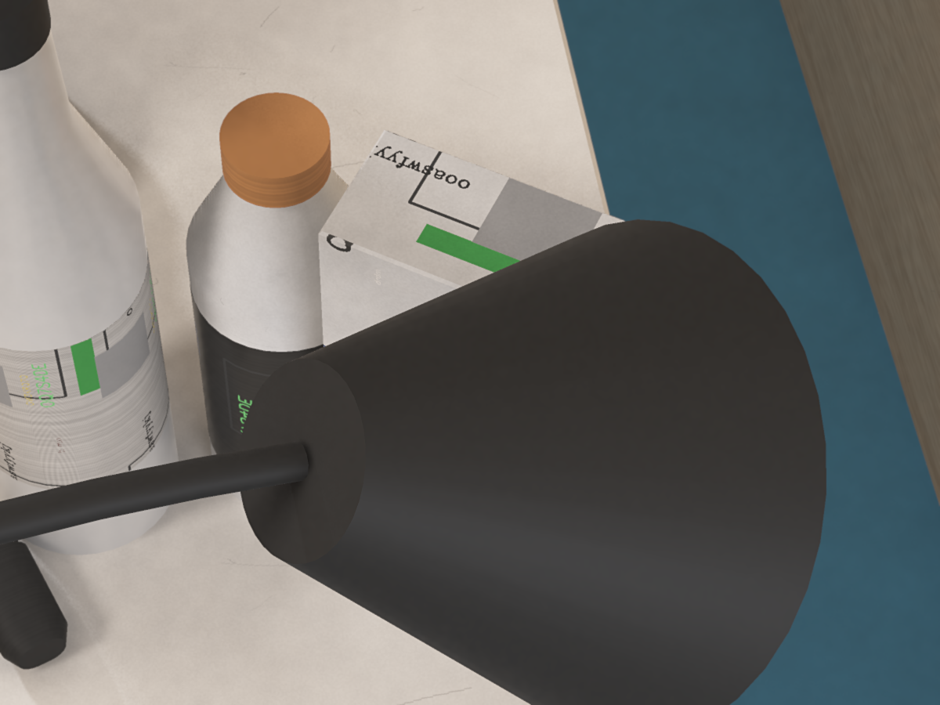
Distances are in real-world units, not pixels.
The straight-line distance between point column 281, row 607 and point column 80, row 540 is 6.7 cm.
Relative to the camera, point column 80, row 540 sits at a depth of 72.4 cm.
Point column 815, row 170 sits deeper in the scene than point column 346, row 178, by 89.8 cm.
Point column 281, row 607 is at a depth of 72.3 cm.
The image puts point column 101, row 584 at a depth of 72.5 cm.
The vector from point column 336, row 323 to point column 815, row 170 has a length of 114.2 cm.
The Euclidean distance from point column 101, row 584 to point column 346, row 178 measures 17.9 cm.
